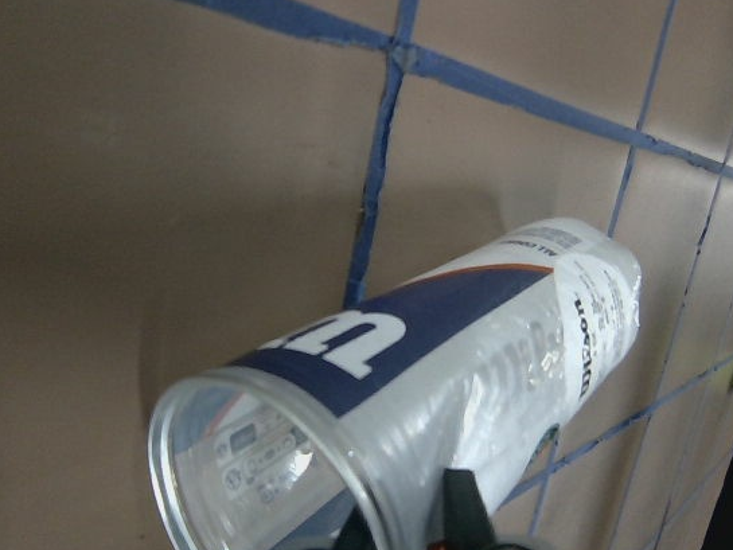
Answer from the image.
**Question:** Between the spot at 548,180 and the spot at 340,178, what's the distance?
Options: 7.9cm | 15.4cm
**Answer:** 15.4cm

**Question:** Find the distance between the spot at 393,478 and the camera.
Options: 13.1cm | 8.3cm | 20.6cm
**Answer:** 13.1cm

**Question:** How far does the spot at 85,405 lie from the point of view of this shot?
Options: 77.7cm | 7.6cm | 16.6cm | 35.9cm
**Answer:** 16.6cm

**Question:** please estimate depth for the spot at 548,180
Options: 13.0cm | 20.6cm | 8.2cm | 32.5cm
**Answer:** 32.5cm

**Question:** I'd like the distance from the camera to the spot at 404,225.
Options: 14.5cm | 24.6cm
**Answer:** 24.6cm

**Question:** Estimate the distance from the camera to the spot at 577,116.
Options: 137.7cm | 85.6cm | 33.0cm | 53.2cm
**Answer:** 33.0cm

